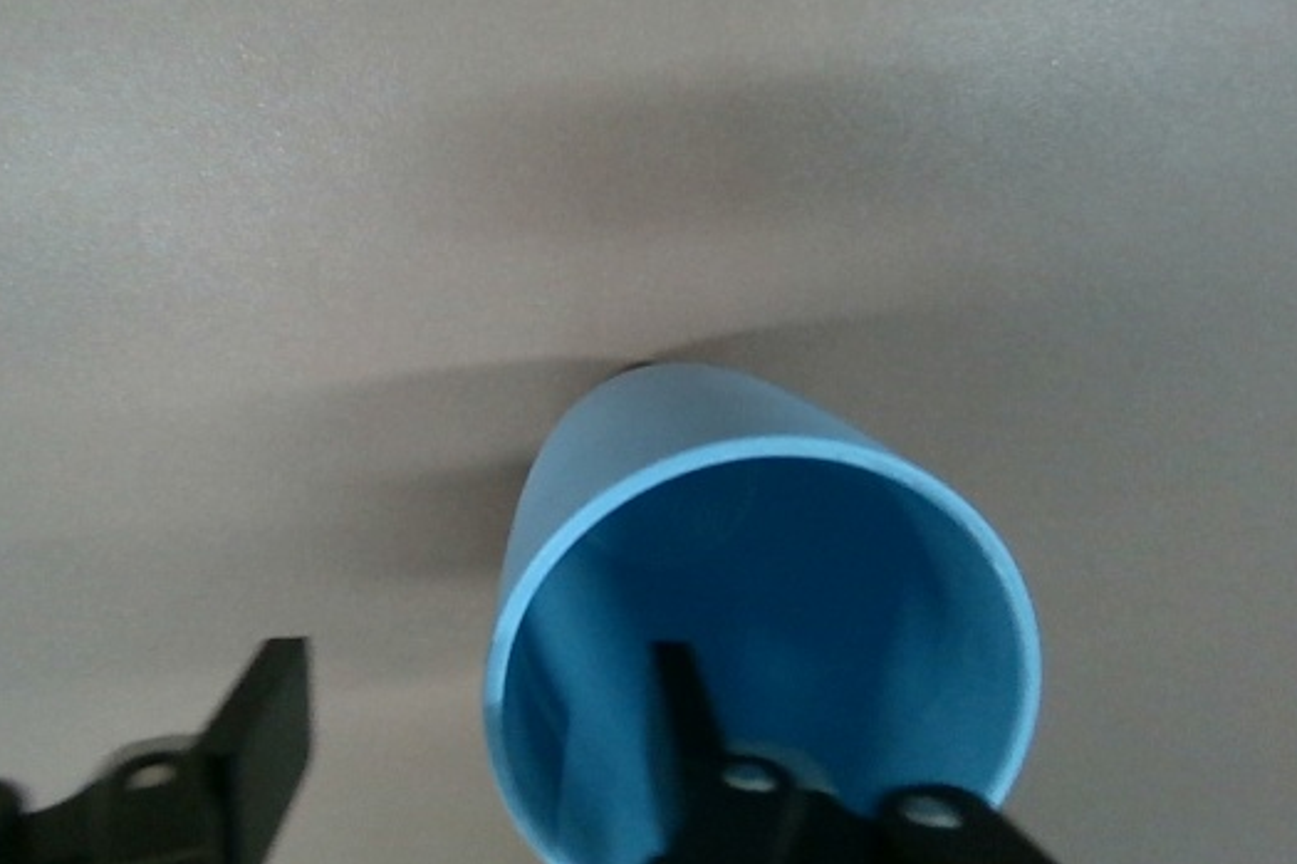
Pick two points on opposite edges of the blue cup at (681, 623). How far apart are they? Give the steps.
Real size ≈ 7.2 cm
Edge pixels: (486, 679), (996, 535)
Size in the image = √((996 − 486)² + (679 − 535)²) = 530 px
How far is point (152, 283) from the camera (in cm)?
21.0
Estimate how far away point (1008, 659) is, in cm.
13.8
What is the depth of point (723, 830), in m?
0.105
